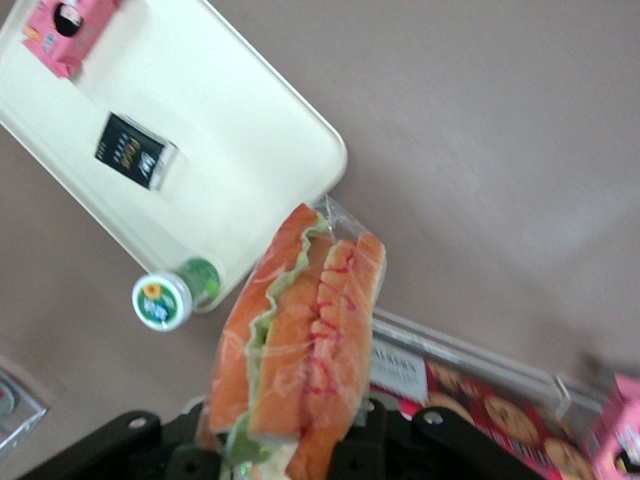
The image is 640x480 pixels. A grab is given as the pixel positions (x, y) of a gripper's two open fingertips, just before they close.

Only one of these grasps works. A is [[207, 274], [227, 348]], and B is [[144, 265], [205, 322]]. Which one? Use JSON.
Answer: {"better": "B", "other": "slips"}

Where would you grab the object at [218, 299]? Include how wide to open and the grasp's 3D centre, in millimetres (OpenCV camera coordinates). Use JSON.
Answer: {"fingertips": [[147, 268], [203, 319]], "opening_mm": 78, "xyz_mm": [-154, 55, 396]}

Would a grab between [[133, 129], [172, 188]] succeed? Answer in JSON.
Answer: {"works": false, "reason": "finger_hits_object"}

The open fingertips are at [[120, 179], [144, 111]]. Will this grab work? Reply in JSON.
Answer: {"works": true}

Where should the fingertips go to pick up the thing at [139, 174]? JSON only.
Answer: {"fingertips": [[130, 183], [147, 116]]}

